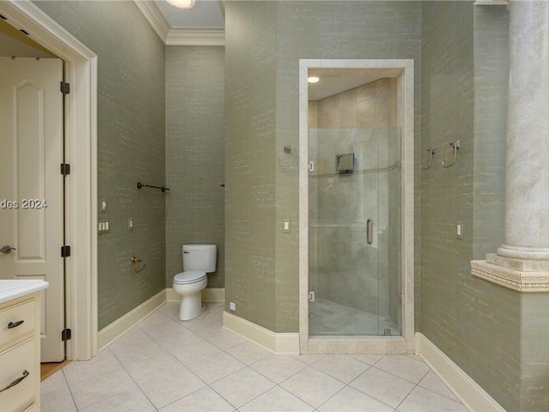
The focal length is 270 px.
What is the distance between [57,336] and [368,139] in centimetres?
323

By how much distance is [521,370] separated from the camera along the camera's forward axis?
4.54 ft

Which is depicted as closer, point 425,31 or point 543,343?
point 543,343

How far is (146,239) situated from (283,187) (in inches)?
73.7

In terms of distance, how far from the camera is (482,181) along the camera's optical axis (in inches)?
67.1

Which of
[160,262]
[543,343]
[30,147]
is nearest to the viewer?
[543,343]

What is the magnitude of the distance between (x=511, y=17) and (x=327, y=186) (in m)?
1.65

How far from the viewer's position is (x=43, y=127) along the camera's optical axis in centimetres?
223

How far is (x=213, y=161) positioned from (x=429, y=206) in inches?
104

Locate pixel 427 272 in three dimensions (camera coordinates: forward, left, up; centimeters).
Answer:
(224, -130, -57)

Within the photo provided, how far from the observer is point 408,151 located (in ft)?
7.65

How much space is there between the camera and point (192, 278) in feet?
9.91

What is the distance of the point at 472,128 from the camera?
1737mm

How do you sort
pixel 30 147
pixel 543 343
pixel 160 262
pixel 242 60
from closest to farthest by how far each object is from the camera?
pixel 543 343 → pixel 30 147 → pixel 242 60 → pixel 160 262

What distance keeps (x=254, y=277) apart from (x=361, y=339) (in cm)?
111

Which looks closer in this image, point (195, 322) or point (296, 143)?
point (296, 143)

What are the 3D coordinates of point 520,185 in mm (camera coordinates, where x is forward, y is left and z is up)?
(1482, -1398, 115)

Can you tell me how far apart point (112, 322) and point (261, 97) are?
100 inches

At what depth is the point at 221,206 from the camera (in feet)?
12.1

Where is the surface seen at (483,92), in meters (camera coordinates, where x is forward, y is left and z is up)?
(1.72, -1.37, 0.75)

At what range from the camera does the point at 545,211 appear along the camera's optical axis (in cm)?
145

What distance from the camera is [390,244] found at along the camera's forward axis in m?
2.54

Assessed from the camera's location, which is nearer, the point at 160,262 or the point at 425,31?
the point at 425,31
